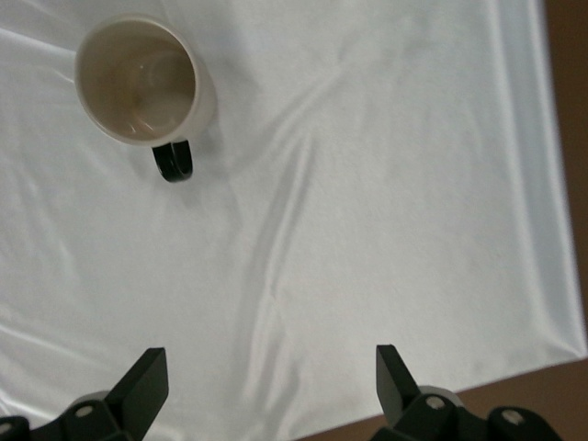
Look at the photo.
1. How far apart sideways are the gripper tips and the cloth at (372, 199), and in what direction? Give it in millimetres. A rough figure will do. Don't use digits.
Right by ninety-three millimetres
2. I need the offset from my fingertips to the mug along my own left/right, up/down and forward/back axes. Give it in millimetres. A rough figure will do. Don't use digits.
Left by one hundred thirty-one millimetres; up by one hundred sixty-five millimetres; forward by one hundred ninety-four millimetres
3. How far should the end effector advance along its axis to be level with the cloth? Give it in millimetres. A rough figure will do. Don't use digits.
Two hundred fifteen millimetres
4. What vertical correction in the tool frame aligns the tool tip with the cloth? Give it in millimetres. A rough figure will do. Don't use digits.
Up by fifty-eight millimetres
